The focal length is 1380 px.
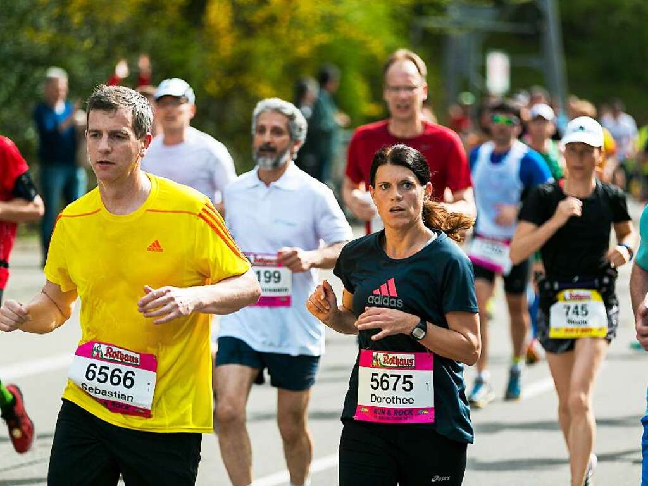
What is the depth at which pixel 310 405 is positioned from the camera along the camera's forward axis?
30.9ft

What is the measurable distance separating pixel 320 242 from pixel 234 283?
84.8 inches

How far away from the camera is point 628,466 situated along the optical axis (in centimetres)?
798

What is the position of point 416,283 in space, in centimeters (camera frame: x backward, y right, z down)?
(-504, 34, 15)

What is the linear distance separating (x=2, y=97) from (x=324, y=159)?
14.9ft

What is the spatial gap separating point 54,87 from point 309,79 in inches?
265

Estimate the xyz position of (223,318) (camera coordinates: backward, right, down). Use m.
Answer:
(-6.89, -0.50, 0.38)

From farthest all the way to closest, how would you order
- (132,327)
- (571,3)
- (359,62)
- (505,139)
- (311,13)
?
(571,3), (359,62), (311,13), (505,139), (132,327)

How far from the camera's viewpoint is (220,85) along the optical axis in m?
22.9

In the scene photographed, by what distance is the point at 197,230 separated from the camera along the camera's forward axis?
488 cm

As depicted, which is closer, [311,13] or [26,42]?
[26,42]

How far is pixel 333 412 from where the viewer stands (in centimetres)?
927

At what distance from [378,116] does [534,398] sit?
27.2 metres

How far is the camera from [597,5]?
61.2 metres

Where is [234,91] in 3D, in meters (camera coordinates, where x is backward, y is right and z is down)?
(-23.20, -1.50, -2.54)

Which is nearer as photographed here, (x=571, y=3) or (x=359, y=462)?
(x=359, y=462)

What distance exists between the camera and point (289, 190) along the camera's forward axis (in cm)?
698

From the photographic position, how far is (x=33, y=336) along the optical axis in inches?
468

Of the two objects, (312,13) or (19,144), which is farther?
(312,13)

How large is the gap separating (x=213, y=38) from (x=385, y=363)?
59.4ft

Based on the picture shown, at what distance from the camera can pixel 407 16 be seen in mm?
32844

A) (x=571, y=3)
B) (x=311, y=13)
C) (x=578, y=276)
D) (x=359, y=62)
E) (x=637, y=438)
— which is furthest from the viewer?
(x=571, y=3)

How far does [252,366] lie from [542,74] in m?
55.6
